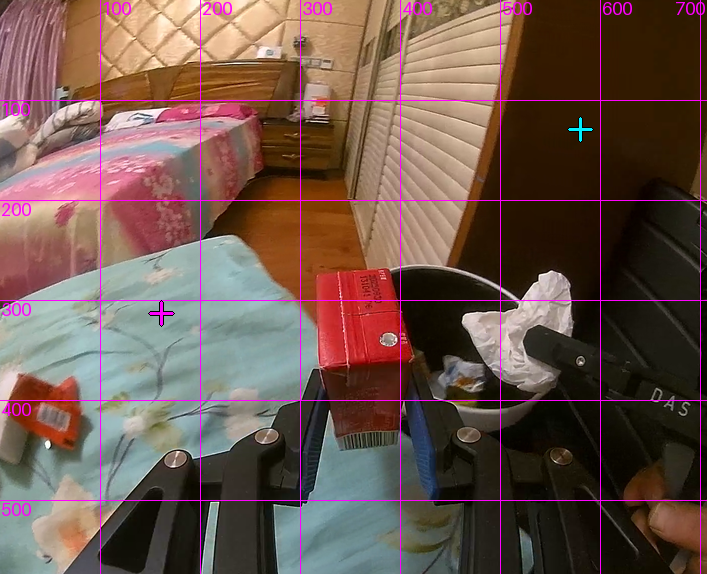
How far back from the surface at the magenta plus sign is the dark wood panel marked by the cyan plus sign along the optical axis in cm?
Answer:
Just about 6.7 cm.
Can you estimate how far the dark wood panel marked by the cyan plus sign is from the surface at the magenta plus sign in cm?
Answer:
Around 57.5 cm, point to point.
